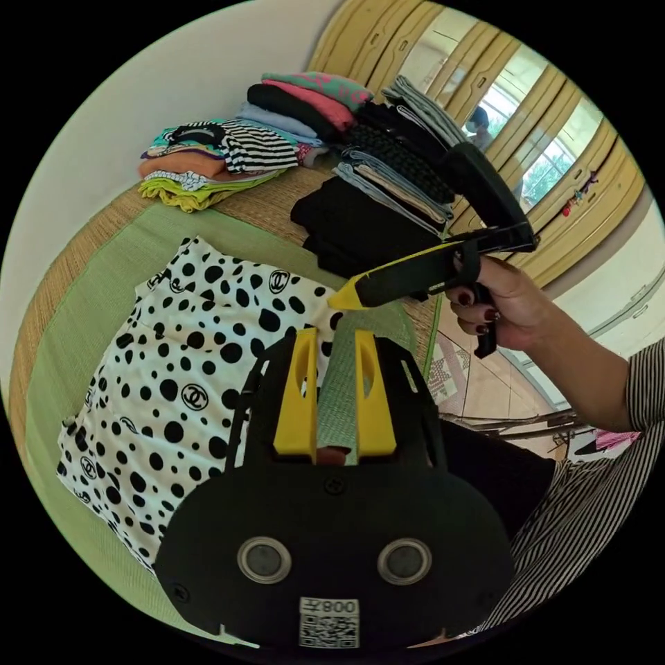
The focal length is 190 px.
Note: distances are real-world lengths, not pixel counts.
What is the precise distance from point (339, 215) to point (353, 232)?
5.6 cm

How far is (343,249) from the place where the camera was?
330 mm

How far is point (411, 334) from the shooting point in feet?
1.027

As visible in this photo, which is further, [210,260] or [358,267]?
[358,267]

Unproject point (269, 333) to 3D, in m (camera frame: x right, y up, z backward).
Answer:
(-0.081, 0.007, -0.231)

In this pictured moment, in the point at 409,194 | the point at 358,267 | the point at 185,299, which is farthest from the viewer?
the point at 409,194

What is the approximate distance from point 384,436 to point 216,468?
8.35 inches

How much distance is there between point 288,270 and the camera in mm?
298

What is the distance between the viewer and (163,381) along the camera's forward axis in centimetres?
17.9

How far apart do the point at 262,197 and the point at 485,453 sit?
2.143ft

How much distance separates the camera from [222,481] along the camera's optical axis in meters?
0.045

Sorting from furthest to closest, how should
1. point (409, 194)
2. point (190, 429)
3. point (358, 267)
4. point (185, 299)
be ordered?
point (409, 194), point (358, 267), point (185, 299), point (190, 429)

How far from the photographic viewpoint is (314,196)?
365mm

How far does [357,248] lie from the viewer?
0.337 m

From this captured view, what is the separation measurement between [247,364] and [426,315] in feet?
1.014

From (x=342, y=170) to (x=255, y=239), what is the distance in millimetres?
411

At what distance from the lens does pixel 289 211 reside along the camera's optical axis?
0.363m

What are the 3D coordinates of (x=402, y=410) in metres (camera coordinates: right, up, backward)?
(0.027, -0.029, -0.074)

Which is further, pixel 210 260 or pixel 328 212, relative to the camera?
pixel 328 212

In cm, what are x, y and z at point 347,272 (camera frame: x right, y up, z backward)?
(2.0, 11.2, -31.8)

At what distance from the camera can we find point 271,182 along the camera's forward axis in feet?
1.298

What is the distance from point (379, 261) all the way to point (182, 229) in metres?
0.382

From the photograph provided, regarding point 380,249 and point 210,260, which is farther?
point 380,249
